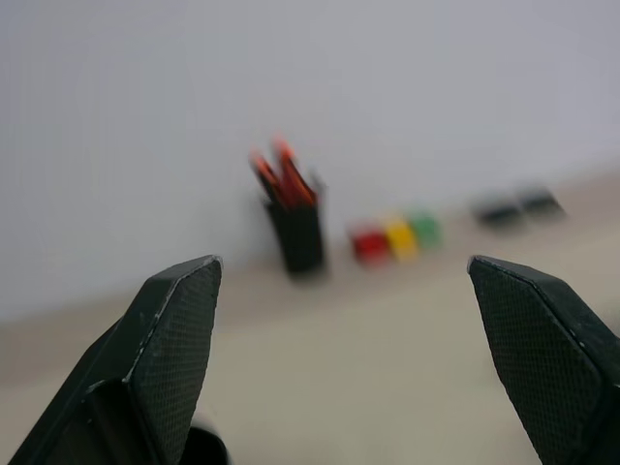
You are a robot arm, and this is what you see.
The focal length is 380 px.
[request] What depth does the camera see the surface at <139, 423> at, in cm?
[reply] About 6.0 centimeters.
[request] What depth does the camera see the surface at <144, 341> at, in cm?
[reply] About 6.2 centimeters.
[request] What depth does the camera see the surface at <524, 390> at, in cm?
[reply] About 7.7 centimeters.
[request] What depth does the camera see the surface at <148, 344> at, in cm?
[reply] About 6.2 centimeters.
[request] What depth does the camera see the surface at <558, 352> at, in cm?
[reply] About 6.6 centimeters.
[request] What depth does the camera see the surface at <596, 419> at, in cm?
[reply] About 5.9 centimeters.
